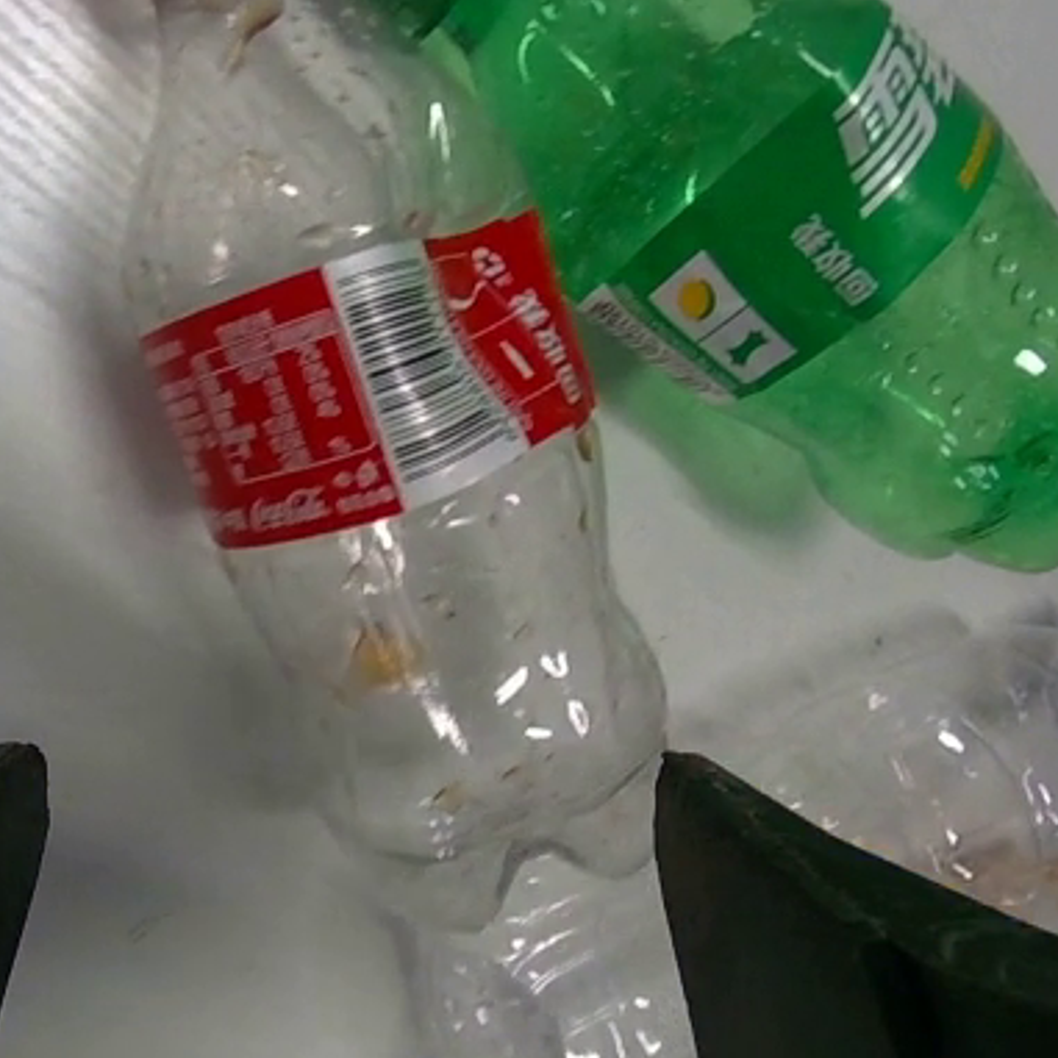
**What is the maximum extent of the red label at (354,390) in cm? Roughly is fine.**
About 6 cm

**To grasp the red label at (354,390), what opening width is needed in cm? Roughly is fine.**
About 3 cm

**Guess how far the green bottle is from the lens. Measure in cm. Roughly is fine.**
About 15 cm

